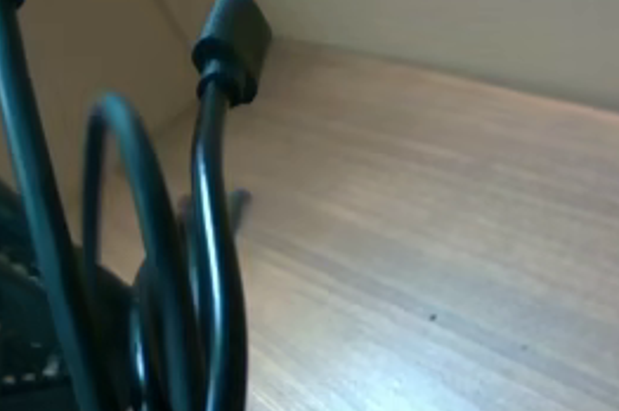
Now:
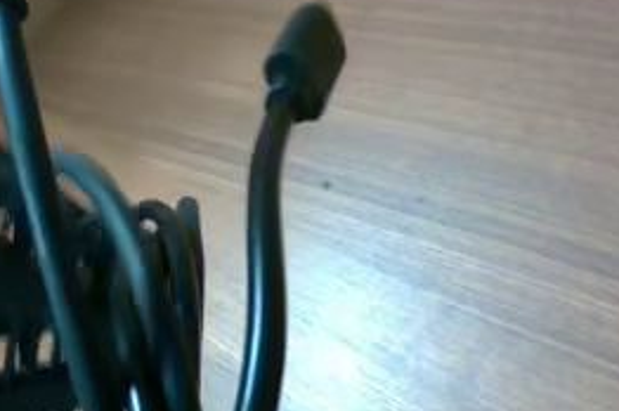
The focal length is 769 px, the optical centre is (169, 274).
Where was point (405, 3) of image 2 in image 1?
[526, 163]
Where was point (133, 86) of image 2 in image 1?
[254, 193]
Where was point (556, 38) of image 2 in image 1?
out of view
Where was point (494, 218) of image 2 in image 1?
[595, 378]
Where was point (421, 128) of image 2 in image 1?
[531, 281]
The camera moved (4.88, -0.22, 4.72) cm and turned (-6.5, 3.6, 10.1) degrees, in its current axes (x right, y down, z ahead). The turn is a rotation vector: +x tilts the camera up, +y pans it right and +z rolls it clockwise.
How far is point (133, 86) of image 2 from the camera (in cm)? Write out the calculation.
In image 1: (254, 193)
Lens distortion: small
With the camera's turn undone = (254, 193) rotated by (6.5, -3.6, -10.1) degrees = (183, 95)
Parallax in x = 183 − 133 = 50 px
Pixels from centre = 183 − 169 = 14 px
Depth = (focal length × move right − pixels from centre × move ahead) / parallax = (769 × 4.88 − 14 × 4.72) / 50 = (3752.72 − 66.08) / 50 = 3686.64 / 50 = 73.7 cm
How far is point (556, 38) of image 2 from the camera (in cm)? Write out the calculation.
In image 1: out of view, so can't triangulate
Estimated depth ≈ 49.4 cm
